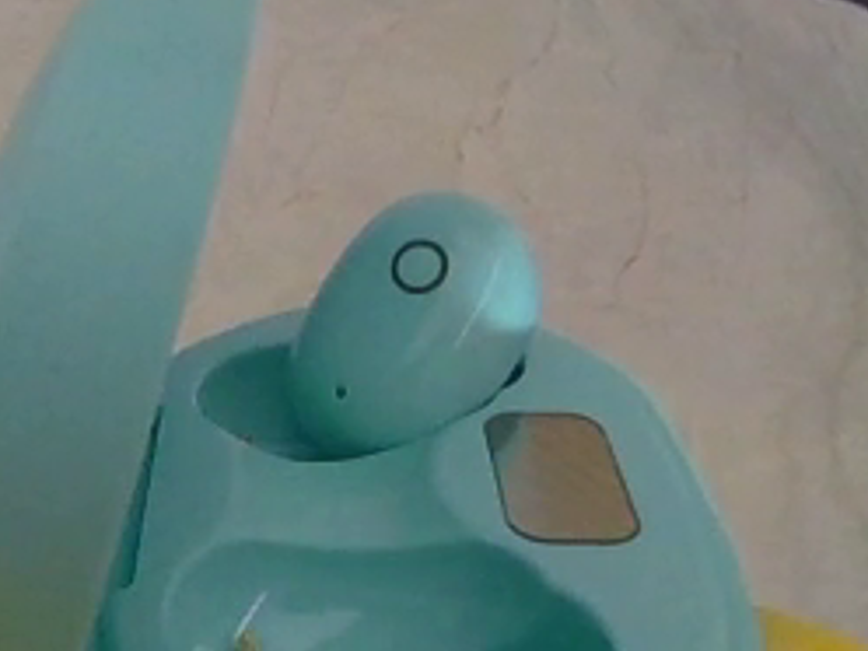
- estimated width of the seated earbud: 1.5 cm
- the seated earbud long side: 2.1 cm
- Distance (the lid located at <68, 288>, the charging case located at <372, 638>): 3.1 cm
